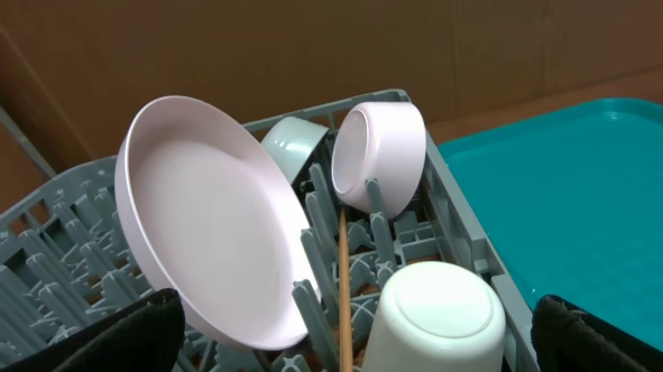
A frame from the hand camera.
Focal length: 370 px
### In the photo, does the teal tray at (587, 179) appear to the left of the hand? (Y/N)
N.

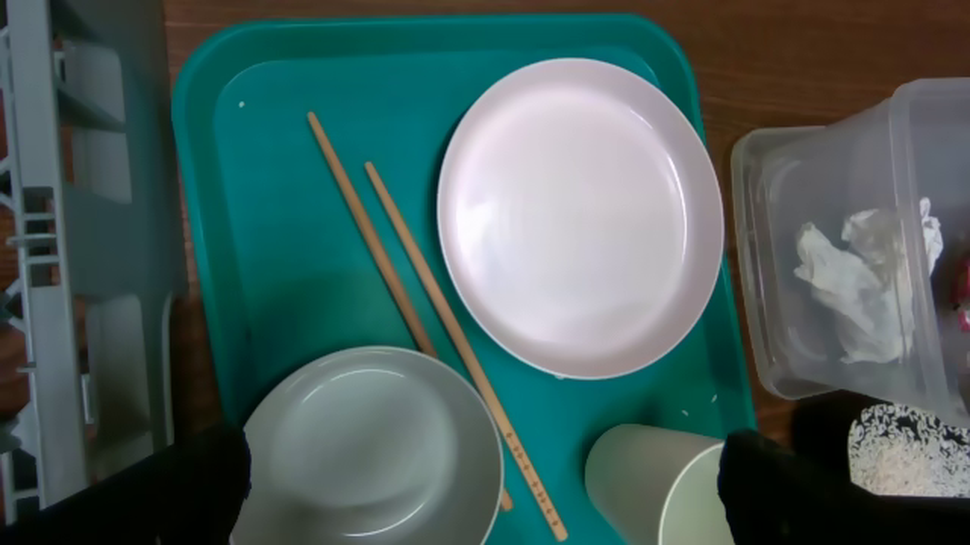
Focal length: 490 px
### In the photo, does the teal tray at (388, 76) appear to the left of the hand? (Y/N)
Y.

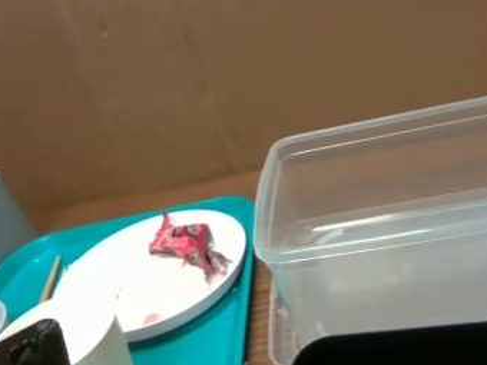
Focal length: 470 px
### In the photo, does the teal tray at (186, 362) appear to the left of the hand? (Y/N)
Y.

